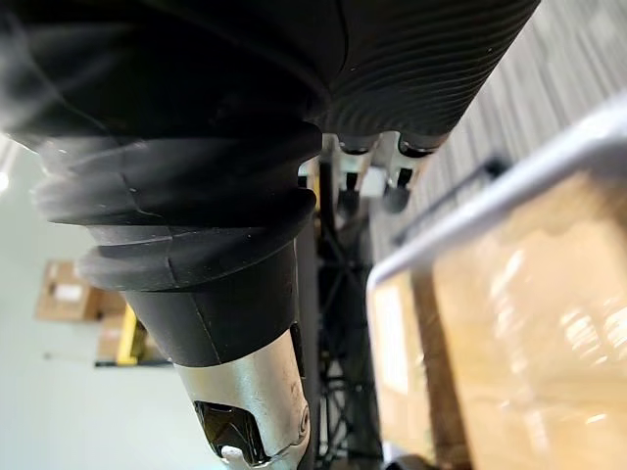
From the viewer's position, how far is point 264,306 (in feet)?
0.250

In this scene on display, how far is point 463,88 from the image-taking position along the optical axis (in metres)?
0.080

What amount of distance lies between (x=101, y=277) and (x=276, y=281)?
1.50 inches

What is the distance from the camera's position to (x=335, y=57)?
0.061 metres

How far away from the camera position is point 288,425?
9.5cm

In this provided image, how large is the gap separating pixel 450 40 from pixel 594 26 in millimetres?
823

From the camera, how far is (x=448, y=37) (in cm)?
6.3

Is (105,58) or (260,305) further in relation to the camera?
(260,305)

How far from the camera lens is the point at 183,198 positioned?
53 mm

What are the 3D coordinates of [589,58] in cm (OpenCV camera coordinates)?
(56.0, -37.4, 56.6)

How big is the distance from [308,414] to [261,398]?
31 millimetres

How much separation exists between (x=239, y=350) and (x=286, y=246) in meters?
0.030

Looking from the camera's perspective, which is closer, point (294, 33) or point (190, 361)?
point (294, 33)

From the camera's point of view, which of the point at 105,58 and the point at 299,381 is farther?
the point at 299,381

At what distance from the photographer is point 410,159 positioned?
0.134m

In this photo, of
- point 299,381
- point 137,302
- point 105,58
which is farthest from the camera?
point 299,381

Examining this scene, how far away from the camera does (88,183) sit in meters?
0.050

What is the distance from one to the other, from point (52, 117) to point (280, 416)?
0.092m

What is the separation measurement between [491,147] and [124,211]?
3.070 ft

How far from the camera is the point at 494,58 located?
2.94 inches

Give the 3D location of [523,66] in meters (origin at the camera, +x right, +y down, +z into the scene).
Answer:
(0.524, -0.436, 0.703)

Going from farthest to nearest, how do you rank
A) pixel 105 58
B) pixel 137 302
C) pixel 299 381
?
pixel 299 381 > pixel 137 302 > pixel 105 58

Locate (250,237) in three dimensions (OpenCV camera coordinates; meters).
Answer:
(-0.012, -0.002, 0.063)
